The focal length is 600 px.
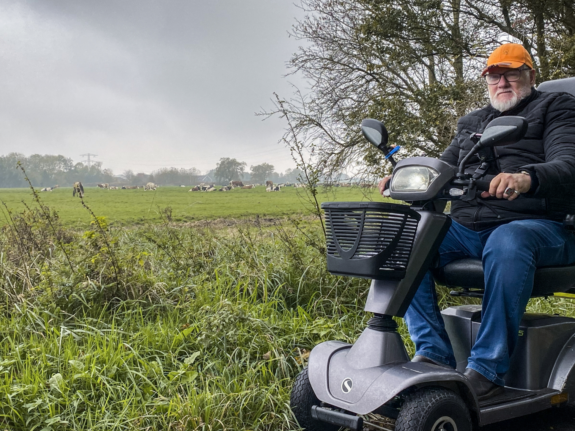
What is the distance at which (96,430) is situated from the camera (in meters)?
2.46

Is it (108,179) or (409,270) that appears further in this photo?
(108,179)

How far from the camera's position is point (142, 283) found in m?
4.06

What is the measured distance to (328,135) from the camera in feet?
41.5

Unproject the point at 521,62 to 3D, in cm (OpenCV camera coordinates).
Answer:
(114, -75, 295)

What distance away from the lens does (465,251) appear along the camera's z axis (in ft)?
9.04

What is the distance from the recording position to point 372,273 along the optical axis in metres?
2.22

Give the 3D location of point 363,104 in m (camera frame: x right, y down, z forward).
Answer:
(1.76, -2.57, 13.90)

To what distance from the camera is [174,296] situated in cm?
409

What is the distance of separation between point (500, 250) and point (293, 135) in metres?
2.63

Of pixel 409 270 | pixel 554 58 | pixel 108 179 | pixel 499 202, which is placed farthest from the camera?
pixel 554 58

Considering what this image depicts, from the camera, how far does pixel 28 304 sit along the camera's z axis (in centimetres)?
361

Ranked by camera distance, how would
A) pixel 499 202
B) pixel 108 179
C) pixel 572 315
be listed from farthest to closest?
pixel 108 179
pixel 572 315
pixel 499 202

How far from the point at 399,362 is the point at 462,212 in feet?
3.18

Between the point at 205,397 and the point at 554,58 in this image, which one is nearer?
the point at 205,397

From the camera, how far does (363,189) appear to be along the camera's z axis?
8691 mm

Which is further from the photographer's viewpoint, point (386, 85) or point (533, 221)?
point (386, 85)

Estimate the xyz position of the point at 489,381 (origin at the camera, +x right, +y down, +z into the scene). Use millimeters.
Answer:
(837, 689, 2477)

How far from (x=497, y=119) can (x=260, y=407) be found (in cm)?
160

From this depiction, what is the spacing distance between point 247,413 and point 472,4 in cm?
1354

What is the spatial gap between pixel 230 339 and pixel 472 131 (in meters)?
1.72

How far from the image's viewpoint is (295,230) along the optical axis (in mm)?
5411

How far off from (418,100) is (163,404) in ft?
39.6
